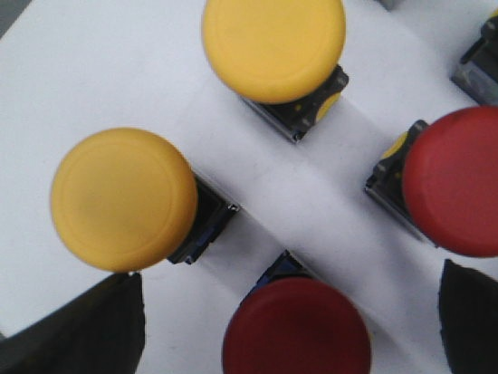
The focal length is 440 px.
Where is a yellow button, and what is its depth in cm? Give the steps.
Position in the image: (123, 198)
Edge pixels: (51, 200), (196, 200)
Size in pixels = 196 − 51 = 145 px
True size ≈ 3.8 cm
Distance = focal length × true size / size in pixels = 440 × 3.8 / 145 = 11.5 cm
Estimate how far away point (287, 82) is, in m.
0.115
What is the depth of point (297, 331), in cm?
11.3
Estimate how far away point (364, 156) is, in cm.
18.8
